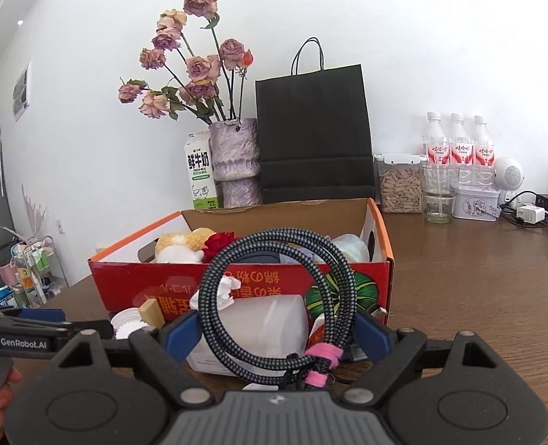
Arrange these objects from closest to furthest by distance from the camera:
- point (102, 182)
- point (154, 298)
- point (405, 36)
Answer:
point (154, 298) < point (405, 36) < point (102, 182)

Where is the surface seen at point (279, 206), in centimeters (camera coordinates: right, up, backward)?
(0.8, 2.6, -44.0)

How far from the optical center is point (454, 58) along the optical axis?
0.492 m

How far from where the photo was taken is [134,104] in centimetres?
86.3

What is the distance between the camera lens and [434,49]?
0.505 meters

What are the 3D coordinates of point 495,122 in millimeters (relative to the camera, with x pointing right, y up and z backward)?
(542, 266, -496)

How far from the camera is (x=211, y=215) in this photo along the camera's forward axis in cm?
47.6

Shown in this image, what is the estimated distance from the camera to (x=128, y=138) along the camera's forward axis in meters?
0.915

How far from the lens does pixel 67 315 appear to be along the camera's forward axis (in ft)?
0.980

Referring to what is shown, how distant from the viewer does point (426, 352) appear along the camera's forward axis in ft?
0.240

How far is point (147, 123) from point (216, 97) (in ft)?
1.359

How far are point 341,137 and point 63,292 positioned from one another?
61.6cm

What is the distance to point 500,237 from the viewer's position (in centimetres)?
36.7

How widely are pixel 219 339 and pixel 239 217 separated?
357 mm

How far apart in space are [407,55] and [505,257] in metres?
0.519

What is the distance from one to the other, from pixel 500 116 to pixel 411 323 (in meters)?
0.629

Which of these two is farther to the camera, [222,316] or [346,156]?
[346,156]

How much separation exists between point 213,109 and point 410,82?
0.486 meters

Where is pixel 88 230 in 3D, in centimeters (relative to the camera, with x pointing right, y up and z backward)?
(-92.8, -2.0, -116.9)

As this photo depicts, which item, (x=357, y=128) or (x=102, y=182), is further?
(x=102, y=182)

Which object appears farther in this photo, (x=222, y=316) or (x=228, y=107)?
(x=228, y=107)

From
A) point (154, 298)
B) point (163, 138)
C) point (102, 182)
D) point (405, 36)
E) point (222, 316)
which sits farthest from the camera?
point (102, 182)

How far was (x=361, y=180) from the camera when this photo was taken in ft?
1.857
